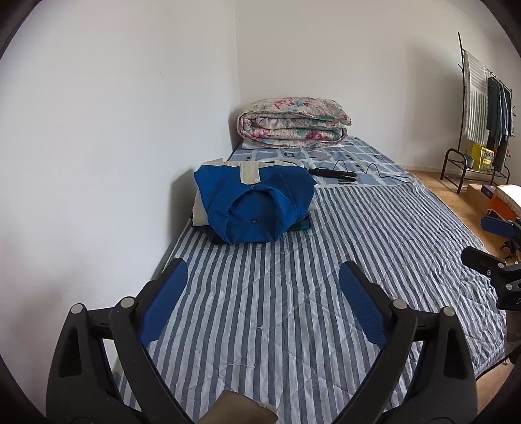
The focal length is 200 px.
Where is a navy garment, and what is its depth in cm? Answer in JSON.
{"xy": [259, 212], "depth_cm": 48.6}
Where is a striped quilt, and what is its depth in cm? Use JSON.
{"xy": [263, 323], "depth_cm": 31.6}
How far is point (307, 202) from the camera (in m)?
0.487
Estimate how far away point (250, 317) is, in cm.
32.8
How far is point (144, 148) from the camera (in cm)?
37.8
